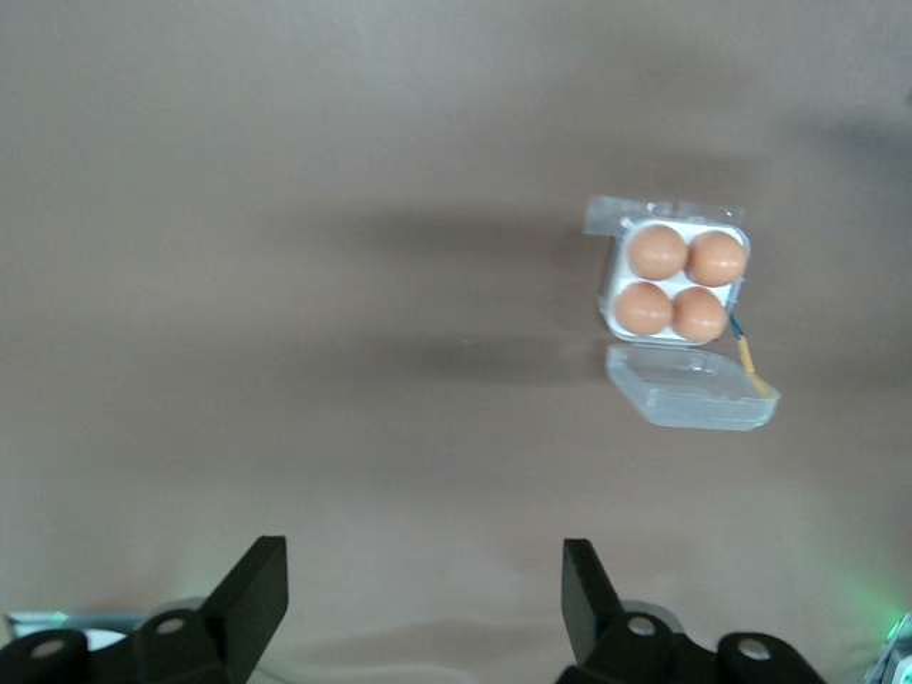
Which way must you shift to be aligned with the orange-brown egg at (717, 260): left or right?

Right

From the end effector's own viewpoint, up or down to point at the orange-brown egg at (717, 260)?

Up

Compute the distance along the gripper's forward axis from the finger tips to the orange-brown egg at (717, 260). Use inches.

10.0 in

